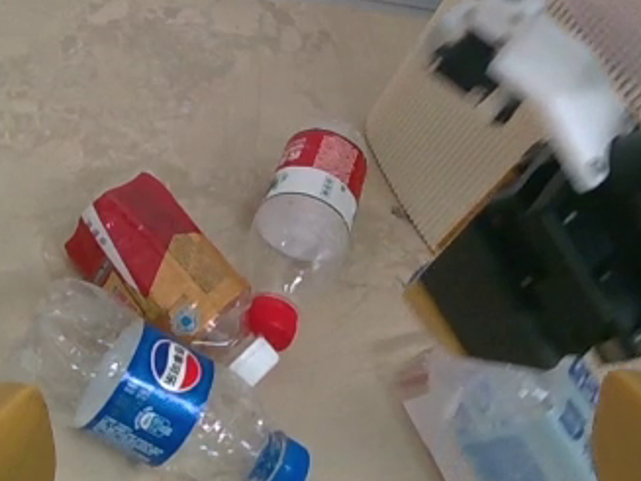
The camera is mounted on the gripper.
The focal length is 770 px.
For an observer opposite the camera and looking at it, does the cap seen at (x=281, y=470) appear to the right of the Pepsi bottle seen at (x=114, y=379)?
No
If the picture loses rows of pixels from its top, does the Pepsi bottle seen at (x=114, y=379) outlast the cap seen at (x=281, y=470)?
No
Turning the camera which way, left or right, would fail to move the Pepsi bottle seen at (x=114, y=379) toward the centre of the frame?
Right
